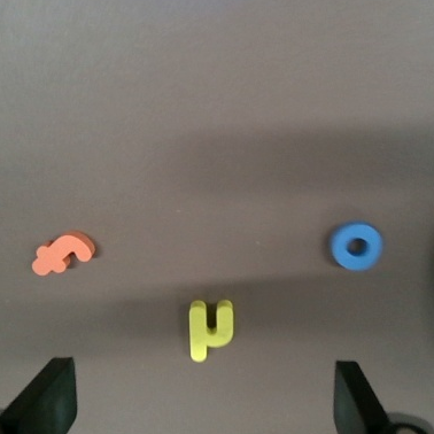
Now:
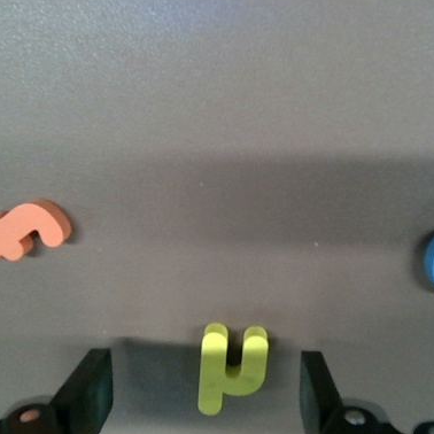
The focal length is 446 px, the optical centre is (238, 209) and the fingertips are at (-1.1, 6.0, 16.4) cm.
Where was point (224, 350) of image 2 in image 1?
[204, 317]
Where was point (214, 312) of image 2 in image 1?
[195, 293]
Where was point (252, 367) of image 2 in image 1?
[224, 327]
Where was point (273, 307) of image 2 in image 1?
[234, 285]
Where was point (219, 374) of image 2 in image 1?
[203, 334]
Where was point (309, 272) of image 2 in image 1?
[255, 261]
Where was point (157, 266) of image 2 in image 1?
[154, 267]
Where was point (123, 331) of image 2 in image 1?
[135, 311]
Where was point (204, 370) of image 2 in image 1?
[192, 332]
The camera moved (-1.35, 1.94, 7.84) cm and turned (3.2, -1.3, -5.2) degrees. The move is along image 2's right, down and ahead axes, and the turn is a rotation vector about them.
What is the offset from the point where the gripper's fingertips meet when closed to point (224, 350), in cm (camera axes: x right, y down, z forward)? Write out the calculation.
Same point in image 1: (204, 317)
Lens distortion: small
Without the rotation = (204, 317) rotated by (-3.2, 1.3, 5.2) degrees = (203, 340)
Shift in x = 203 - 224 = -21 px
Pixels from centre = 203 - 238 = -35 px
Depth = (focal length * move right - pixels from centre * move ahead) / shift = (446 * (-1.35) - (-35) * 7.84) / (-21) = (-602.1 - (-274.4)) / (-21) = -327.7 / (-21) = 15.6 cm
Right of the camera = (x - centre x) * depth / focal length = (224 - 238) * 15.6 / 446 = -0.5 cm
Down from the camera = (y - centre y) * depth / focal length = (350 - 209) * 15.6 / 446 = 4.9 cm
Offset = (right, down, depth) - fingertips = (-0.5, 4.9, 15.6) - (-1.1, 6.0, 16.4) = (0.6, -1.1, -0.8) cm
Between the fingers? maybe
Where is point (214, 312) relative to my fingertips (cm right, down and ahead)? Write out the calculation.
Same point in image 1: (195, 293)
Lens distortion: small
Without the rotation = (195, 293) rotated by (-3.2, 1.3, 5.2) degrees = (196, 315)
Shift in x = 196 - 214 = -18 px
Pixels from centre = 196 - 238 = -42 px
Depth = (focal length * move right - pixels from centre * move ahead) / shift = (446 * (-1.35) - (-42) * 7.84) / (-18) = (-602.1 - (-329.28)) / (-18) = -272.82 / (-18) = 15.2 cm
Right of the camera = (x - centre x) * depth / focal length = (214 - 238) * 15.2 / 446 = -0.8 cm
Down from the camera = (y - centre y) * depth / focal length = (312 - 209) * 15.2 / 446 = 3.5 cm
Offset = (right, down, depth) - fingertips = (-0.8, 3.5, 15.2) - (-1.1, 6.0, 16.4) = (0.3, -2.5, -1.2) cm
Between the fingers? no
